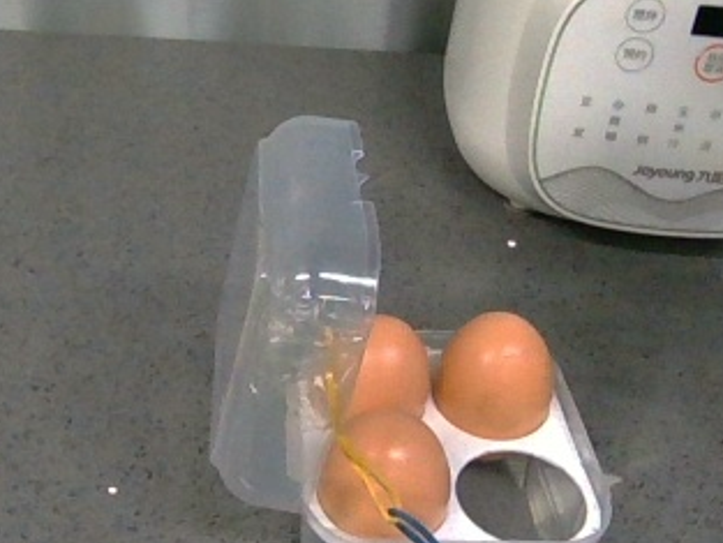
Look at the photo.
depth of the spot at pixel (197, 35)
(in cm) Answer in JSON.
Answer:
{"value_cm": 69.4}
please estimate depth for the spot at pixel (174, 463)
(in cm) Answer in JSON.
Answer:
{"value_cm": 34.3}
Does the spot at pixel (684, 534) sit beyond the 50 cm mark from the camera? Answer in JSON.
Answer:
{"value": false}
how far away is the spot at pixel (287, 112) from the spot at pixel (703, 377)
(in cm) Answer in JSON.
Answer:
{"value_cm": 31.9}
